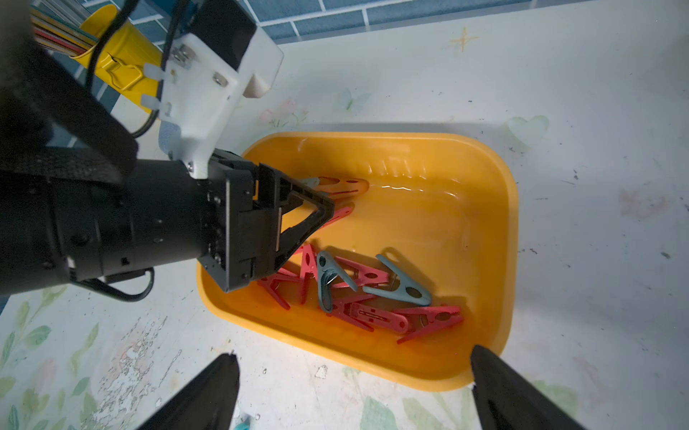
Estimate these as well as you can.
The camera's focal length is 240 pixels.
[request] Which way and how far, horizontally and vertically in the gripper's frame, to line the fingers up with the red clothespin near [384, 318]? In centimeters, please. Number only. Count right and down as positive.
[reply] 3.0, 7.3
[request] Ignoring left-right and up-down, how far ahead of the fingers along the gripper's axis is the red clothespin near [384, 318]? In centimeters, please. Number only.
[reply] 8.9
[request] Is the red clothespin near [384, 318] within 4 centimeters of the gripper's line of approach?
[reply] no
